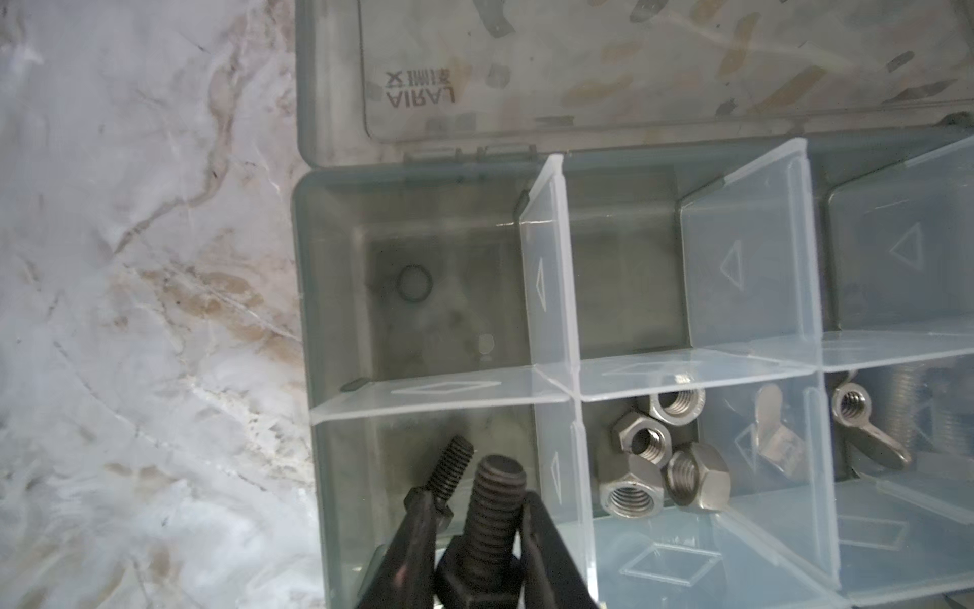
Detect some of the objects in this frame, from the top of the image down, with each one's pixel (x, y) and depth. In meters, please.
silver hex nut: [681, 408], 0.141 m
silver hex nut: [635, 433], 0.139 m
silver hex nut: [698, 478], 0.131 m
silver hex nut: [630, 486], 0.129 m

